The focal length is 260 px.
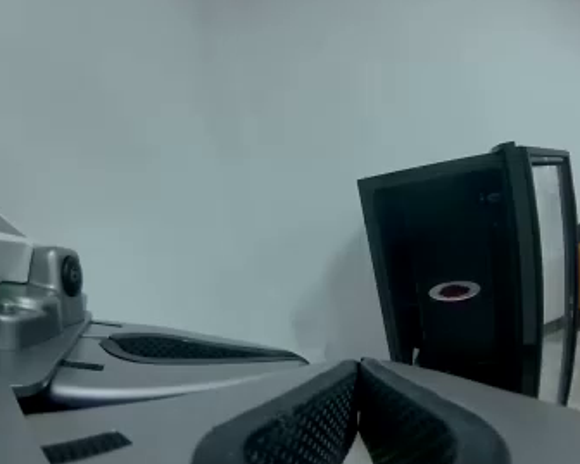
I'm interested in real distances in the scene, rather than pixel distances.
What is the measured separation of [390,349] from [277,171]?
2.607 feet

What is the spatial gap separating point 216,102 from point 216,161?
0.260m

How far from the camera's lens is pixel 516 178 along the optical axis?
403 millimetres

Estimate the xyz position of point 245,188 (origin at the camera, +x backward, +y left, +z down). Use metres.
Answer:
(-1.105, 0.186, -0.178)

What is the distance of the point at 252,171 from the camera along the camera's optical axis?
1095mm

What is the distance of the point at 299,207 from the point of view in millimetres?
1085

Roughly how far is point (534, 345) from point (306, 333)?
2.953ft

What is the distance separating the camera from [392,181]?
1.984ft

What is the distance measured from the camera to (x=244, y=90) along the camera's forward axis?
1070 millimetres

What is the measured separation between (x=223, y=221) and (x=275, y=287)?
35.4 cm

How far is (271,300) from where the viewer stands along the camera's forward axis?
1.142m

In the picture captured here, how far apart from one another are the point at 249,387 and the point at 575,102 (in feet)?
6.273

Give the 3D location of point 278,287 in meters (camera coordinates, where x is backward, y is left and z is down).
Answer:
(-1.132, 0.052, 0.238)

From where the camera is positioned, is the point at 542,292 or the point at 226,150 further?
the point at 226,150

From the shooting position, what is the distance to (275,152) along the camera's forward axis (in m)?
1.076

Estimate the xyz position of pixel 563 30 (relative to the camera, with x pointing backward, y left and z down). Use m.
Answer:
(-0.758, -1.544, -1.266)

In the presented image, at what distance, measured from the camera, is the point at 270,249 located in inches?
44.01

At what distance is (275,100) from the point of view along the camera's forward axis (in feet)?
3.464

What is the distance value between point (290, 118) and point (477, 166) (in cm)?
78.3
